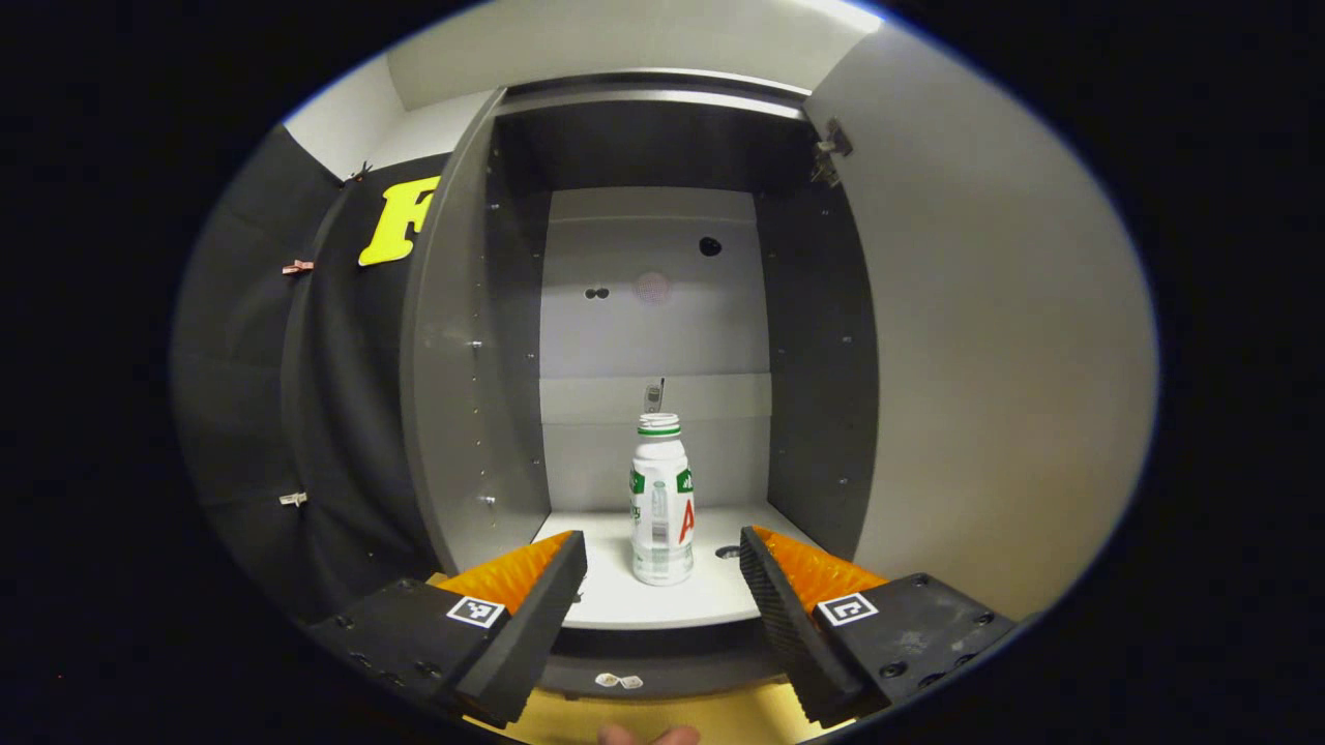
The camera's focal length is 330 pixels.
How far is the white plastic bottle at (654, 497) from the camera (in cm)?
30.4
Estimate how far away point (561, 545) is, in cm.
12.9
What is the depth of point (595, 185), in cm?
49.8
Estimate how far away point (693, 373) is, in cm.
51.4
